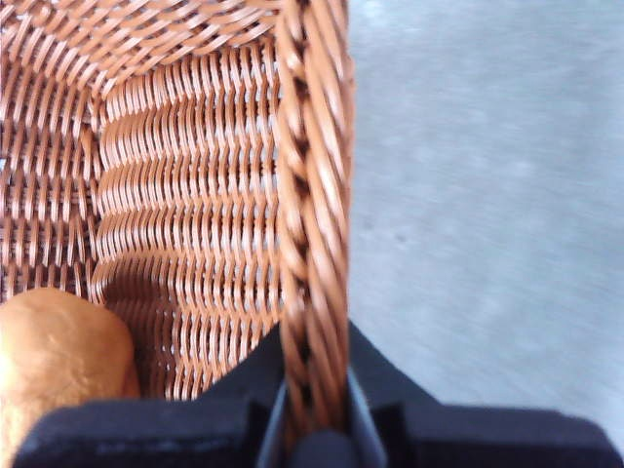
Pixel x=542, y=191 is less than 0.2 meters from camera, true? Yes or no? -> No.
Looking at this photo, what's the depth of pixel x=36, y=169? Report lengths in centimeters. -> 22.5
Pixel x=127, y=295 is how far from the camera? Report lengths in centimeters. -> 21.4
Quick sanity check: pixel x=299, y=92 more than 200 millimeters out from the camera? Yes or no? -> No.
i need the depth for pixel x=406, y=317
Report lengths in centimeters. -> 28.4
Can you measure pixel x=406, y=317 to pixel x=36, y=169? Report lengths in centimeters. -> 22.6
